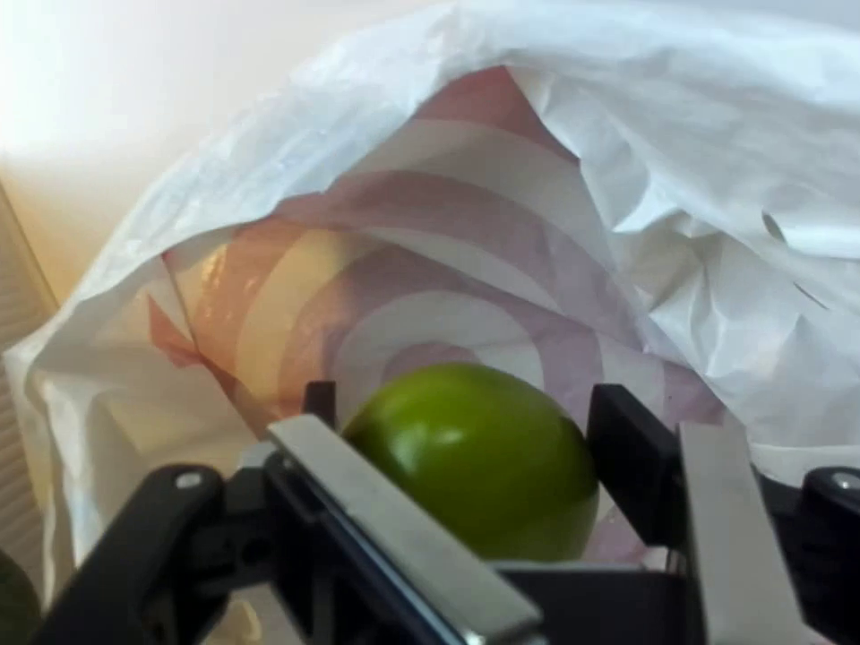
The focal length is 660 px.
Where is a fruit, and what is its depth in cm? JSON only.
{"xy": [481, 467], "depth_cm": 13.1}
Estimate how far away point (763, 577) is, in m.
0.08
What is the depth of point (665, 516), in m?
0.13
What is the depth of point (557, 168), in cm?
23.9
